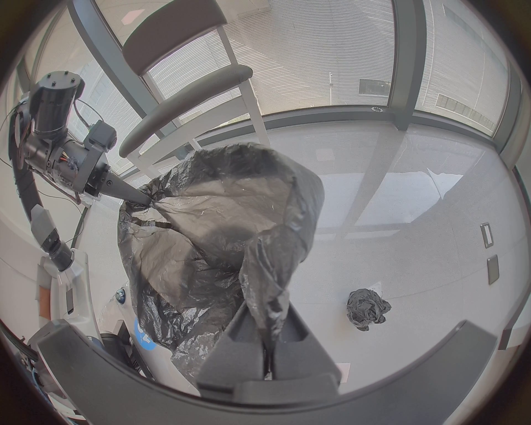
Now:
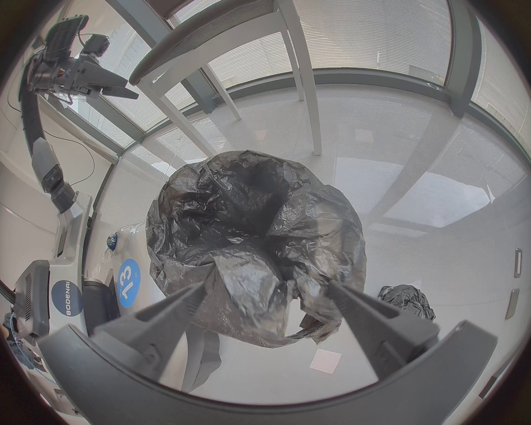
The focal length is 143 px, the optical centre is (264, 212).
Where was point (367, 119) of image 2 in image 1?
[318, 157]
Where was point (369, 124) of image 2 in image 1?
[320, 162]
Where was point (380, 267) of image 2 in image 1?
[344, 277]
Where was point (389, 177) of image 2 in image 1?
[340, 206]
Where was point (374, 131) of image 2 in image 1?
[325, 167]
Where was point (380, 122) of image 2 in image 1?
[329, 158]
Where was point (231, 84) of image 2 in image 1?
hidden
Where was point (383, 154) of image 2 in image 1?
[334, 187]
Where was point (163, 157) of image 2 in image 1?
hidden
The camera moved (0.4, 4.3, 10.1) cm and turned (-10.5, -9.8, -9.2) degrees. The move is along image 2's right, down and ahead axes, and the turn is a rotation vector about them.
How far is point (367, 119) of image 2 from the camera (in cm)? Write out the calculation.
Match in image 1: (318, 157)
Lens distortion: too large to triangulate
Estimated depth ≈ 39.7 cm
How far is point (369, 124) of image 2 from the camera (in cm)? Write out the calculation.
Match in image 1: (320, 162)
Lens distortion: too large to triangulate
Estimated depth ≈ 38.8 cm
